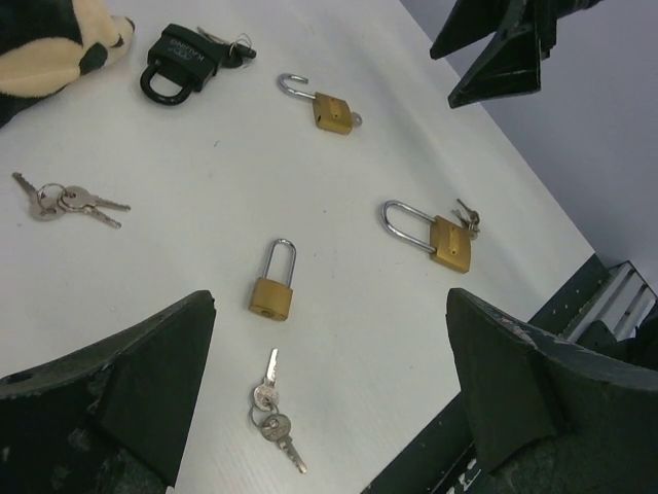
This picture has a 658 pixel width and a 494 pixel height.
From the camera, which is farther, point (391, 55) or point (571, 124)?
point (571, 124)

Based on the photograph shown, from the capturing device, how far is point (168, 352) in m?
0.107

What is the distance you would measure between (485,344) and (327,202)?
302 millimetres

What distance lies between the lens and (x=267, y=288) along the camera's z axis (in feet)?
1.009

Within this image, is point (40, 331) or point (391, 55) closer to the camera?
point (40, 331)

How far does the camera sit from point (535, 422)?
0.276 feet

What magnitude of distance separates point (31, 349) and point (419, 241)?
337 millimetres

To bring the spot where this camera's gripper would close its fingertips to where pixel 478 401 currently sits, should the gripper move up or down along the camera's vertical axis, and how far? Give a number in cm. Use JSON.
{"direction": "down", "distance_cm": 2.6}

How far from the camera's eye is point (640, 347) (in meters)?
0.375

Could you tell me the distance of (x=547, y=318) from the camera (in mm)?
501

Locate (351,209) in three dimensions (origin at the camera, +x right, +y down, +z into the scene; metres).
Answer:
(0.016, -0.037, 0.410)

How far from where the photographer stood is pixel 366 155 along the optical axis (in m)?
0.464

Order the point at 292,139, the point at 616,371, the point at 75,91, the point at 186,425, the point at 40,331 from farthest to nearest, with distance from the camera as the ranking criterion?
the point at 292,139 → the point at 75,91 → the point at 40,331 → the point at 186,425 → the point at 616,371

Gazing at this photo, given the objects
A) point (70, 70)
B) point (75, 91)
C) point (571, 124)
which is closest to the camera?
point (70, 70)

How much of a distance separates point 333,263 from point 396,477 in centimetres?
17.7

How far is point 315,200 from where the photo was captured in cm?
39.2

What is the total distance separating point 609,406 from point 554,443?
0.065 ft

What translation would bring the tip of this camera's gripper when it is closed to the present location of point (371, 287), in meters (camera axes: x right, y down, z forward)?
(0.036, 0.019, 0.224)

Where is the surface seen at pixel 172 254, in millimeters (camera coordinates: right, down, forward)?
(-121, 6, 297)

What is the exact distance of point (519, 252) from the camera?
520mm

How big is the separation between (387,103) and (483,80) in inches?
7.60

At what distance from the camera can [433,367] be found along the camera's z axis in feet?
1.193

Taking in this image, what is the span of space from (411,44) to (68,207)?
591 mm

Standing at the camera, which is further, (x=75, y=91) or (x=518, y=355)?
(x=75, y=91)

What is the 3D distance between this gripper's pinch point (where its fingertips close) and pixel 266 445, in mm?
168

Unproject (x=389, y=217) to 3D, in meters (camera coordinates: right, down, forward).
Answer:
(0.058, -0.031, 0.433)

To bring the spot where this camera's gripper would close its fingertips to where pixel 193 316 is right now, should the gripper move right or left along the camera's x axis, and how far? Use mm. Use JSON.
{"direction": "left", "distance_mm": 43}
